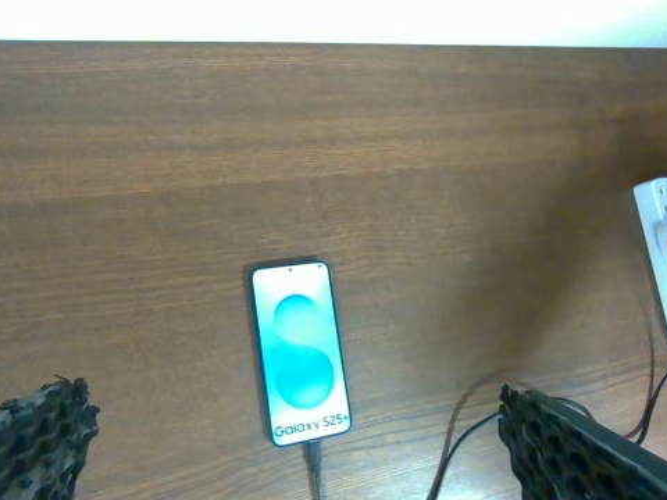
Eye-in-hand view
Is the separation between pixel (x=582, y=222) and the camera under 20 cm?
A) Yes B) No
B
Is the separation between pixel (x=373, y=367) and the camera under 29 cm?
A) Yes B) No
B
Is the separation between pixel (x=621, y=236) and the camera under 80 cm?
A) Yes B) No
A
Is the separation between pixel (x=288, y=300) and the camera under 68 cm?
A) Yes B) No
A
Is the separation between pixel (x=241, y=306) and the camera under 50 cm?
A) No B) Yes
B
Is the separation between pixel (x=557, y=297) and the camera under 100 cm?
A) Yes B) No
A
